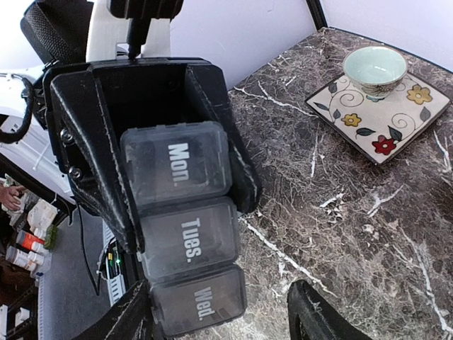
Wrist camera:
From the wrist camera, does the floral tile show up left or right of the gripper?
right
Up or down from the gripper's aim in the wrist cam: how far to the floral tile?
up 0.7 cm
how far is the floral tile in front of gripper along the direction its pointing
27.1 cm
